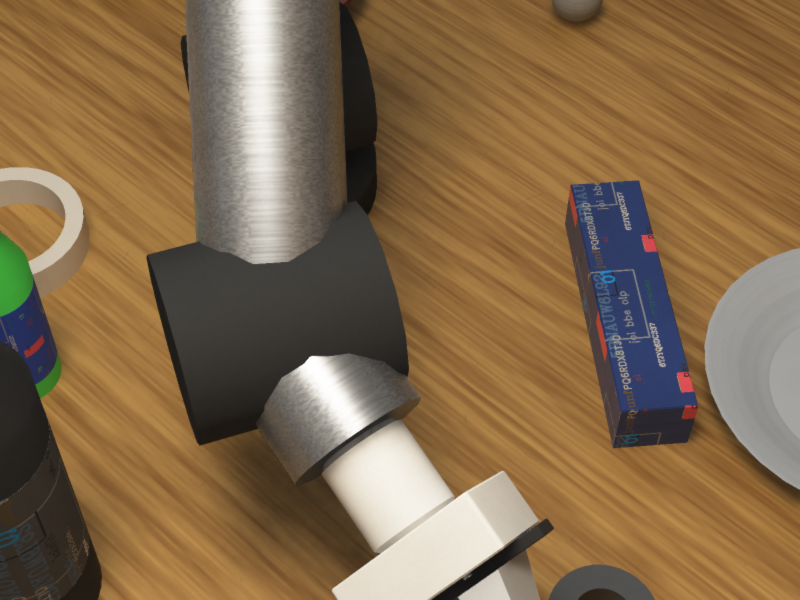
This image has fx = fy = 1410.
[request] How far away does the spot at pixel (776, 6) sit from the point where this was shot? Answer in cm. Roughly is fine.
[reply] It's 108 centimetres away.
[request] How far is the spot at pixel (766, 530) from where the picture was taken? Answer in cm. Roughly is fine.
[reply] Around 81 centimetres.
[request] Could you tell me how far apart the spot at pixel (576, 186) and the box at pixel (629, 316) really are? Answer in cm. Roughly is fine.
[reply] I'd say 11 centimetres.
